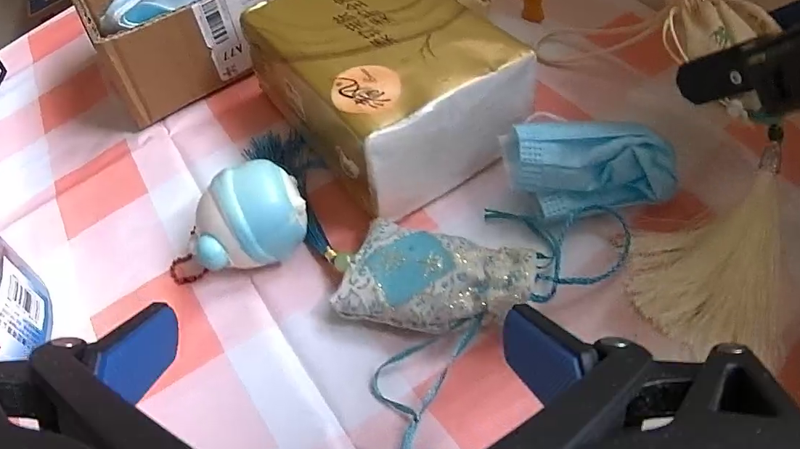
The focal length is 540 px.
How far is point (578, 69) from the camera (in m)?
0.302
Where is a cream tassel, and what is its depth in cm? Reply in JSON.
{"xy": [718, 261], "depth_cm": 20.1}
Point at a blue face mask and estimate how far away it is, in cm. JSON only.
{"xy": [594, 167], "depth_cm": 21.2}
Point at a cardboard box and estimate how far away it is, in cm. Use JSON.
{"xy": [173, 43], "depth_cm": 29.4}
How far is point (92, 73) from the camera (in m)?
0.384
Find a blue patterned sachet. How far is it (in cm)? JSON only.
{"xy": [427, 283], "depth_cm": 20.1}
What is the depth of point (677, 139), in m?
0.253
